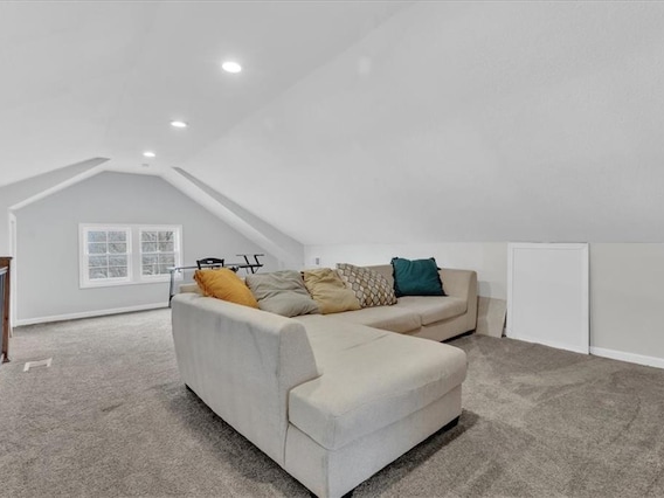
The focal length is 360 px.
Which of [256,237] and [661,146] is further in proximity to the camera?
[256,237]

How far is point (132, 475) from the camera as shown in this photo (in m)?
1.71

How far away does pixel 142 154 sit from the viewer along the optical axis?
491 cm

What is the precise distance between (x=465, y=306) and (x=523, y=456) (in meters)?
2.22

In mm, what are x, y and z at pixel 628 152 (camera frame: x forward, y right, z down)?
(2306, 1929, -627)

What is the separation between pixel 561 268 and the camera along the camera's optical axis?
3517 mm

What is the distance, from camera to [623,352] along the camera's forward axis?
3146 mm

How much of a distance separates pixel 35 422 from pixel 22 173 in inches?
130

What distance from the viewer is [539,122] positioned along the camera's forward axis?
239cm

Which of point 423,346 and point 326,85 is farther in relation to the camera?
point 326,85

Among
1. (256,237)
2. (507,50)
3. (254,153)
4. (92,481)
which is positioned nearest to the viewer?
(92,481)

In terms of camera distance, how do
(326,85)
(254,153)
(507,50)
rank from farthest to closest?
1. (254,153)
2. (326,85)
3. (507,50)

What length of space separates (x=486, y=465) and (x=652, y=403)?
145 centimetres

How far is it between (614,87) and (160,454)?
10.2 ft

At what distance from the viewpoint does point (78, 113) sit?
3.07 meters

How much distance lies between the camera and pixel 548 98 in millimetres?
2201

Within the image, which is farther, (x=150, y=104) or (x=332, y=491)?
(x=150, y=104)

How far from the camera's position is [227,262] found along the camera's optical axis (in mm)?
7382

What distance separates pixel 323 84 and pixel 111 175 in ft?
15.9

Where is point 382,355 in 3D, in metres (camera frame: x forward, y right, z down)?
(1.88, 0.26, 0.55)

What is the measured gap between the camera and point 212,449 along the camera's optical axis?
1.90 m

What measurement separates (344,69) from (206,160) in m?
3.04

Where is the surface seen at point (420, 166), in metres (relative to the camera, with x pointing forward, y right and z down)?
(3.38, 0.83, -0.77)
